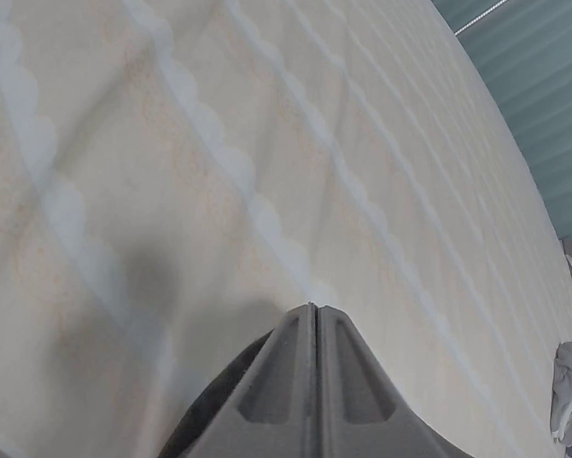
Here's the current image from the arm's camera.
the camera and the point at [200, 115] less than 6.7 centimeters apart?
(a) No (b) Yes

(a) No

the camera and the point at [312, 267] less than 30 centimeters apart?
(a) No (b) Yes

(b) Yes

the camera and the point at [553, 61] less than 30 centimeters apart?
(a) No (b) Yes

(a) No

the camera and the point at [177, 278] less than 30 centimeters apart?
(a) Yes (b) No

(a) Yes

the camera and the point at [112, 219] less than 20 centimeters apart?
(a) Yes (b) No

(a) Yes

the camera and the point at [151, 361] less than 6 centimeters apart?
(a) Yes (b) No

(b) No

